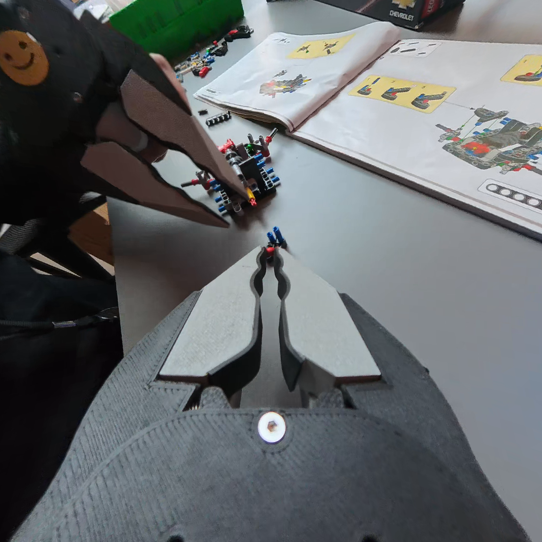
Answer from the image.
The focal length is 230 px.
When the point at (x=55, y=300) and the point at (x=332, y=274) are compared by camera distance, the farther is the point at (x=55, y=300).
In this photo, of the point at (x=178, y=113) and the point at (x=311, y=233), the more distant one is the point at (x=311, y=233).
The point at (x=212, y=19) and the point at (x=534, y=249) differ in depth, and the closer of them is the point at (x=534, y=249).
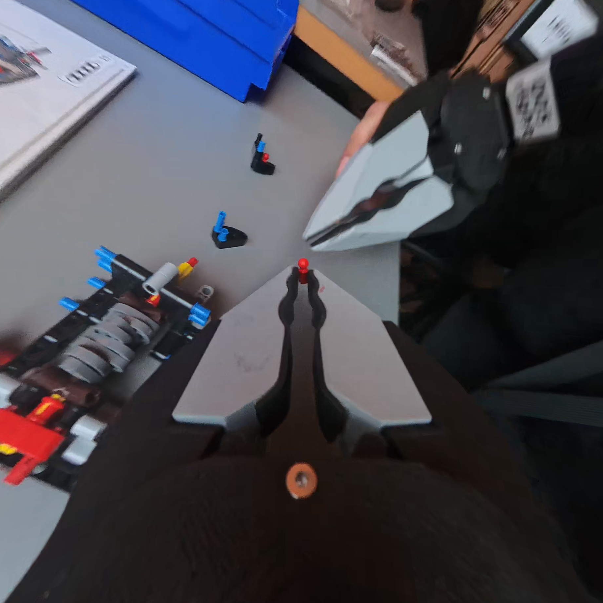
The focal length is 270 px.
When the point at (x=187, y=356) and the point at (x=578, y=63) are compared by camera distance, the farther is the point at (x=578, y=63).
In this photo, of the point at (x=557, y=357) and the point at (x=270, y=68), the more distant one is the point at (x=270, y=68).
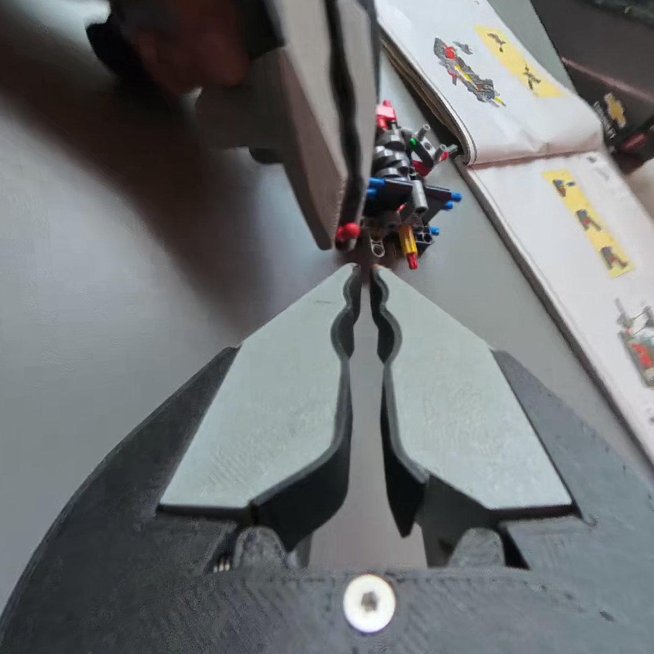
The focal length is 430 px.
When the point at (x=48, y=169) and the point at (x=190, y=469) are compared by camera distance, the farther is the point at (x=48, y=169).
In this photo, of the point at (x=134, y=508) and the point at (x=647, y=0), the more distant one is the point at (x=647, y=0).
